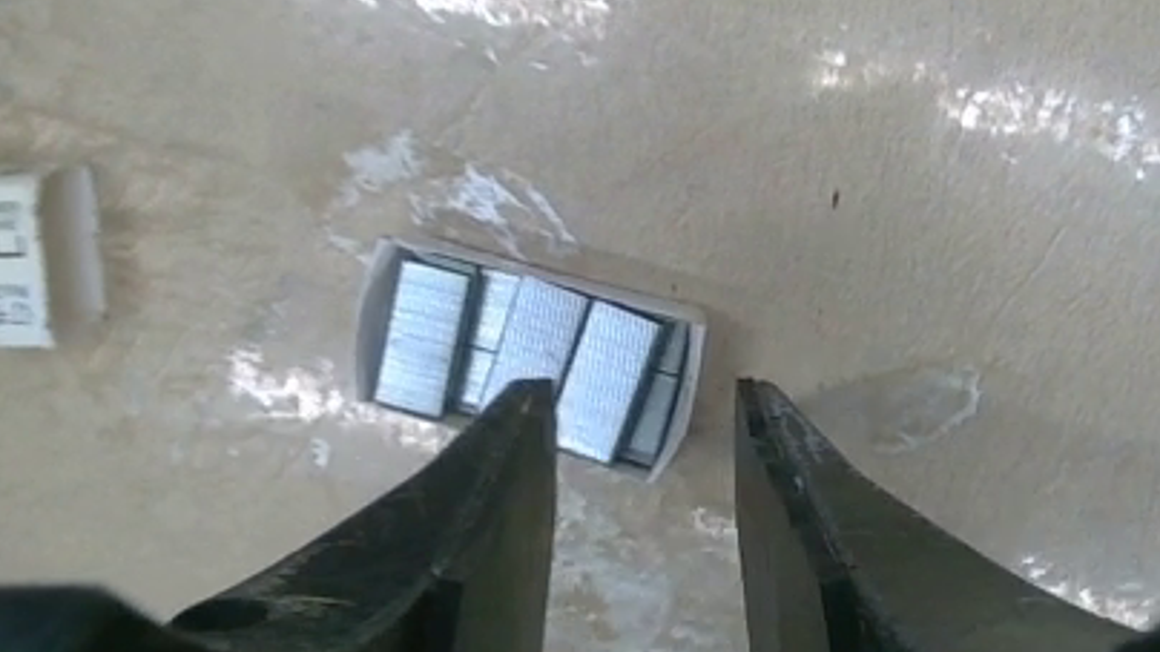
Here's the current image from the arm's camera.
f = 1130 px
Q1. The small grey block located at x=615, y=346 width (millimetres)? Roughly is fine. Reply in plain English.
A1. Around 12 millimeters, I'd say.

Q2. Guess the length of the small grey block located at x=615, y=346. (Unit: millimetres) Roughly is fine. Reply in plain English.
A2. Looks like 26 millimeters.

